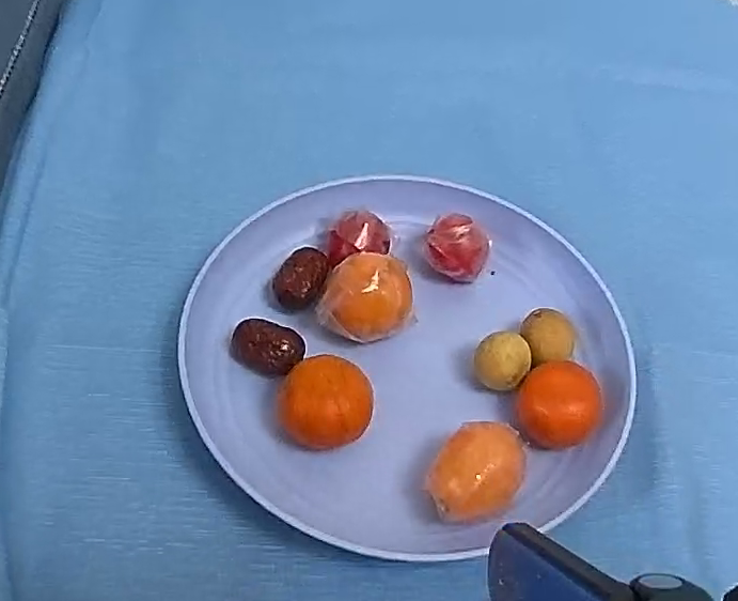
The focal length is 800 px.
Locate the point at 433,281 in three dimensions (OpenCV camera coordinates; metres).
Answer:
(0.031, -0.009, 0.387)

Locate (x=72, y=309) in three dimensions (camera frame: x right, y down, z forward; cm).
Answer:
(-14.0, 0.4, 35.7)

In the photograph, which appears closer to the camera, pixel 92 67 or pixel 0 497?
pixel 0 497

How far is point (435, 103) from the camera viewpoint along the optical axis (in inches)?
18.99

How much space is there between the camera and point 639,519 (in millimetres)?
319

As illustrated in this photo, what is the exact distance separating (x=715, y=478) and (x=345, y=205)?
22.3 cm

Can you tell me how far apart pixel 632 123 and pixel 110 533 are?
39.2 cm

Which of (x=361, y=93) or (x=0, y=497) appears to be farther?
(x=361, y=93)

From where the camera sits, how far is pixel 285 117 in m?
0.464

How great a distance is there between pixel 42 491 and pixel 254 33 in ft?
1.137

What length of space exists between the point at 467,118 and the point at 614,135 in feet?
0.312

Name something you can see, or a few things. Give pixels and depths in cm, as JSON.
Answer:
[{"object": "pale plate", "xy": [473, 221], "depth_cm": 38.0}]

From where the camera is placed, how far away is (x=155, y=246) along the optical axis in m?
0.389

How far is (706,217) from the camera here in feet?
1.439

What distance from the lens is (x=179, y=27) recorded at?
51.8 cm

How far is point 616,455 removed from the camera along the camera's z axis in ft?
1.029

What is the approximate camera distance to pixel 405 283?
0.355 metres

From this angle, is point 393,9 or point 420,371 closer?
point 420,371
